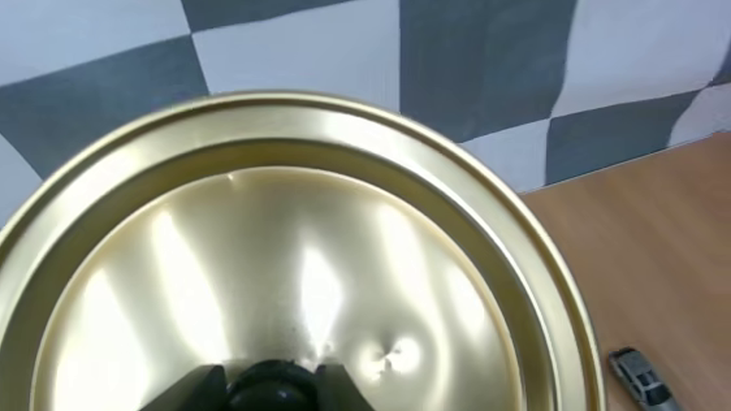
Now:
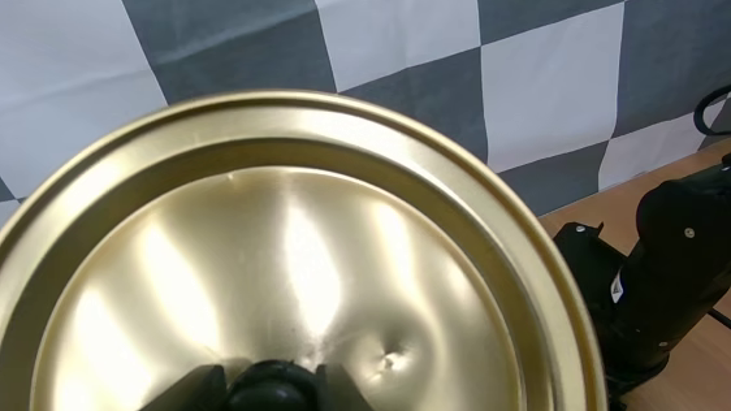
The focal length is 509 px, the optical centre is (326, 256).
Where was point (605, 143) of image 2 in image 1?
[696, 92]
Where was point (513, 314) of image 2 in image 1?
moved
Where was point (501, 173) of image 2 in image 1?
[569, 116]
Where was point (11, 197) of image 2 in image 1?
out of view
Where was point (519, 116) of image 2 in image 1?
[610, 48]
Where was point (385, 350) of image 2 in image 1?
moved
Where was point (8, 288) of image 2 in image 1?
moved
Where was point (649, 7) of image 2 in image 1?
out of view
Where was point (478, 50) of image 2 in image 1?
out of view
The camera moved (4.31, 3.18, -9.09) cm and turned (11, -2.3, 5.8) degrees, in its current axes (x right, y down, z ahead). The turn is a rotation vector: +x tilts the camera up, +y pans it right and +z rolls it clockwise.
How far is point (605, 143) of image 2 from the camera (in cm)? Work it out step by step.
Match in image 1: (696, 92)
Lens distortion: small
With the camera's turn undone = (696, 92) rotated by (-11, 2.3, -5.8) degrees = (695, 155)
Disparity in x = 695 − 605 = 90 px
Pixels from centre = 695 − 326 = 369 px
Depth = (focal length × move right − pixels from centre × move ahead) / disparity = (509 × 4.31 − 369 × (-9.09)) / 90 = (2193.79 − (-3354.21)) / 90 = 5548 / 90 = 61.6 cm
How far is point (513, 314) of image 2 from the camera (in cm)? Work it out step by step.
Match in image 1: it moved, so can't triangulate
Depth by eye ≈ 14.6 cm
